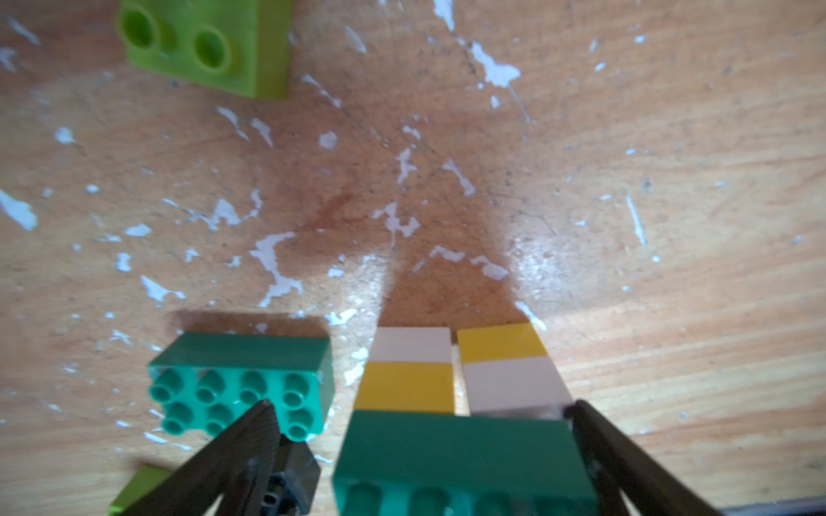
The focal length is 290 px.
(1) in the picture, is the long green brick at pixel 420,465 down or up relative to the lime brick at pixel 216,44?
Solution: Down
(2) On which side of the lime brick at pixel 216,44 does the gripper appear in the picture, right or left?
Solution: Right
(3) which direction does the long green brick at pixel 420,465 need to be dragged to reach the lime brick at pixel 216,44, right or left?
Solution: Left
